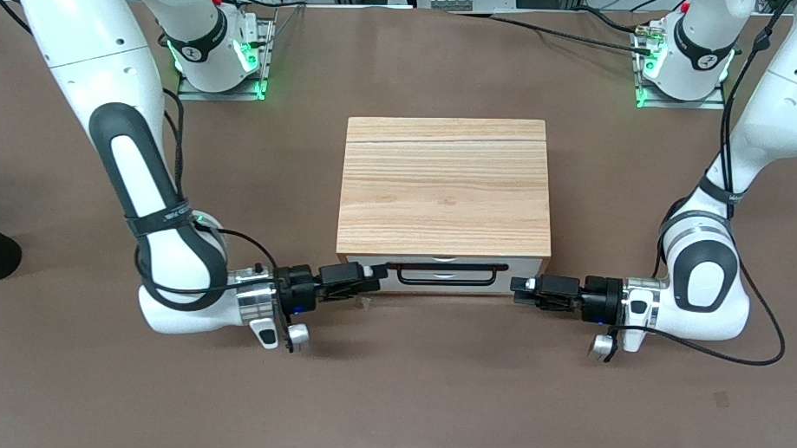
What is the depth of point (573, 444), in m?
1.024
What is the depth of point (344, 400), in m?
1.047
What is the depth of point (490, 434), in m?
1.030
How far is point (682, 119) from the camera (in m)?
1.246
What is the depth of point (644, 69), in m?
1.280
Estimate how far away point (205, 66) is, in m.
1.206
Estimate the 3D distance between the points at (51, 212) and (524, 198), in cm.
98.4
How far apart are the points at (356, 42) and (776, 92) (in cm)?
94.4
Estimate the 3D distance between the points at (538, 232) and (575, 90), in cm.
51.9
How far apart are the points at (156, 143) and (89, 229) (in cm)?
63.1
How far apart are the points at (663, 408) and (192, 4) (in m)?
1.166
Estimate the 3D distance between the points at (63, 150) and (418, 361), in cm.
91.1
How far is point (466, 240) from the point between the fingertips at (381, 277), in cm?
15.2
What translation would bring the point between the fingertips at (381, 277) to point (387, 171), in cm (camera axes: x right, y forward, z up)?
0.7, 3.0, 18.2
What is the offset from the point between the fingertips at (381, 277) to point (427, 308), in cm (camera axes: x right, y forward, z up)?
7.1, 17.9, -5.5
